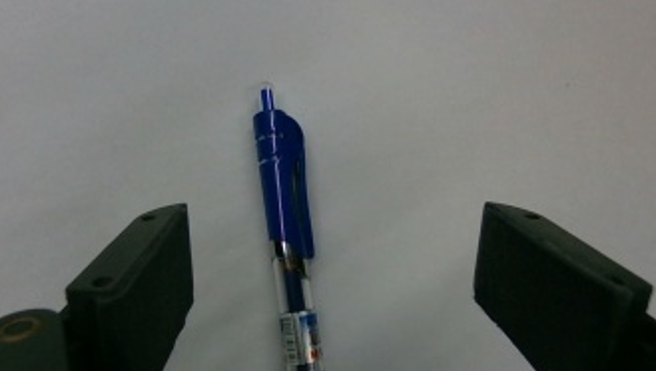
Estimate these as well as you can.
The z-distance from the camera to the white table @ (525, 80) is 172 millimeters.
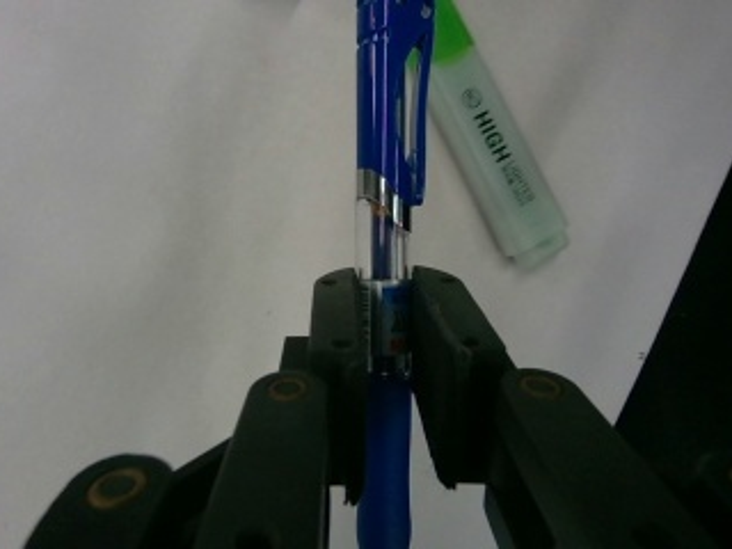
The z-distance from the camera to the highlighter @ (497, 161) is 179 millimeters.
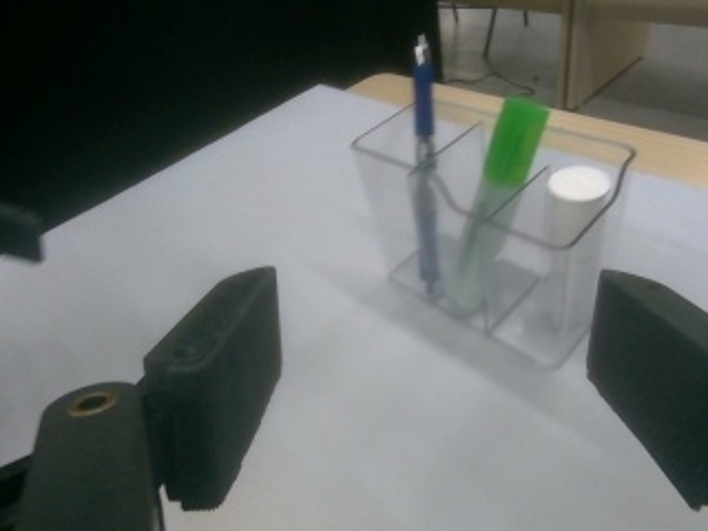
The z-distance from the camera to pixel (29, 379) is 329 millimeters.
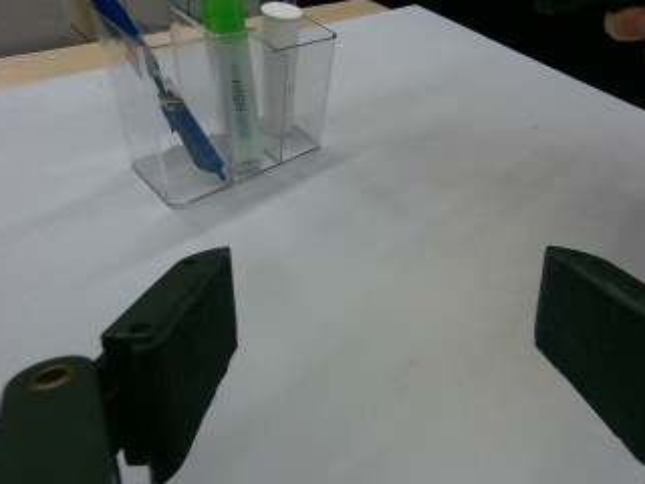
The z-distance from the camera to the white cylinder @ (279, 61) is 259 millimeters.
